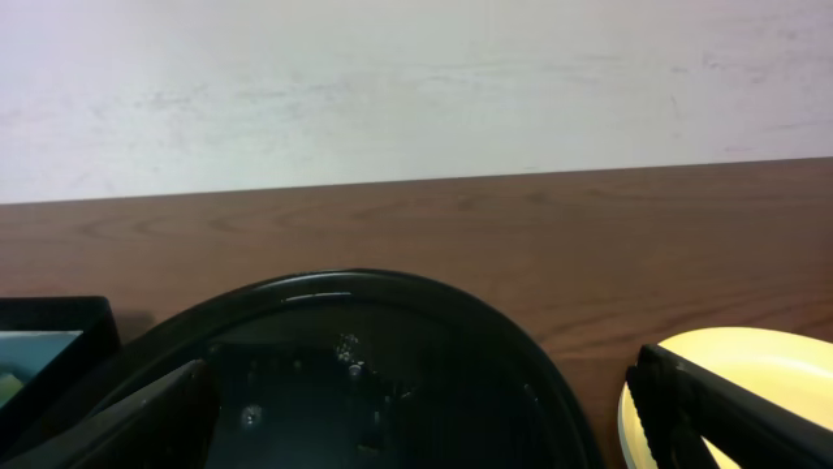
the yellow plate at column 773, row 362 along-axis offset from fingertips - 5.6 in
lateral correction for the yellow plate - right 9.1 in
